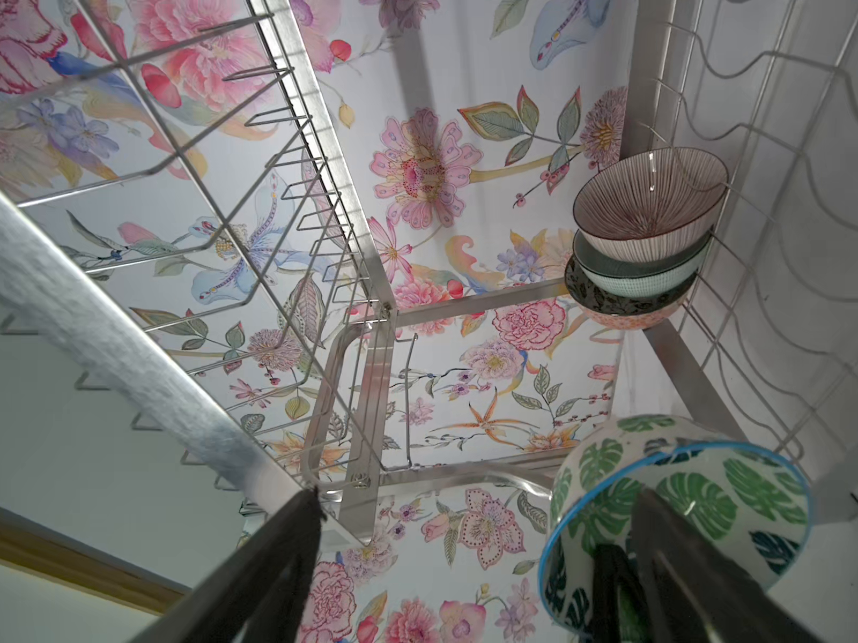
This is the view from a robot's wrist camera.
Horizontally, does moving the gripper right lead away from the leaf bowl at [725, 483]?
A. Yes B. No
B
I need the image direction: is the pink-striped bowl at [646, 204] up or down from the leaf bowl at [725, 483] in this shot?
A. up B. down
A
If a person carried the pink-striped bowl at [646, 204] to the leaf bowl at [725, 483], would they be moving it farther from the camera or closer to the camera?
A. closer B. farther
A
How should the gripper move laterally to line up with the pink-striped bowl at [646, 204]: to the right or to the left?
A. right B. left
A
